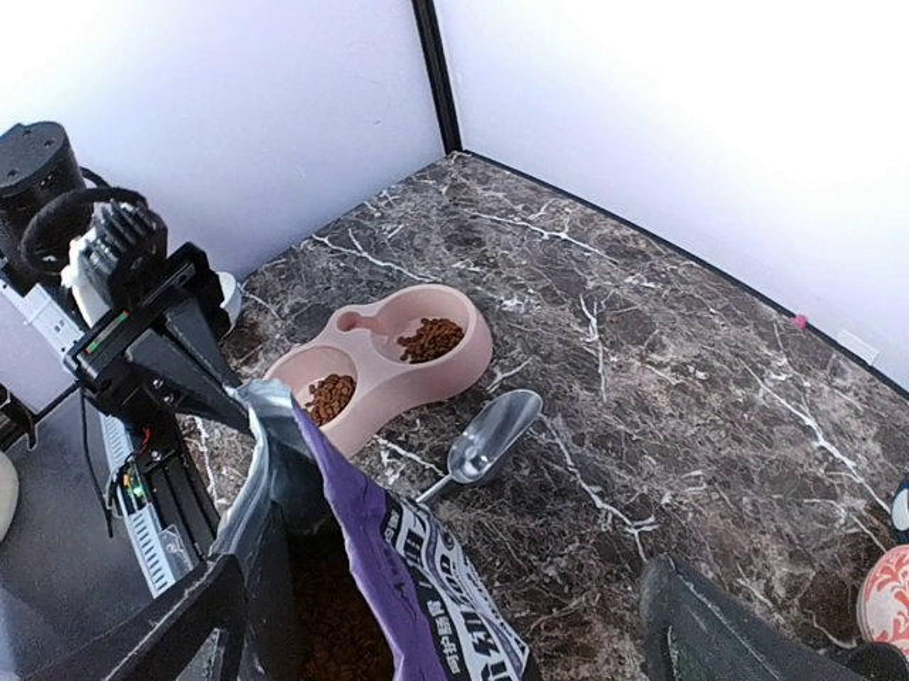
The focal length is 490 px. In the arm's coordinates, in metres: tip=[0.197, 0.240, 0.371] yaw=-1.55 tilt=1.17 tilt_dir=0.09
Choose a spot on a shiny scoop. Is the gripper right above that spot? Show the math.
Shiny scoop: at (490, 433)
Where the gripper would land: (509, 667)
Offset right in the image: about -0.003 m
Offset up in the image: about 0.227 m
Image right, in the arm's axes = (cos(yaw), sin(yaw)) = (cos(-1.55), sin(-1.55)) = (0.021, -1.000)
Image up, in the arm's axes = (-sin(yaw), cos(yaw)) = (1.000, 0.021)
Move = offset right * image right + offset up * image up = -0.003 * (0.021, -1.000) + 0.227 * (1.000, 0.021) = (0.227, 0.008) m
Goal = tip + move = (0.197, 0.240) + (0.227, 0.008) = (0.424, 0.248) m
Distance to move = sqrt(0.227^2 + 0.008^2) = 0.227 m
Lined up (within 0.02 m)? 0.227 >= 0.02, so no
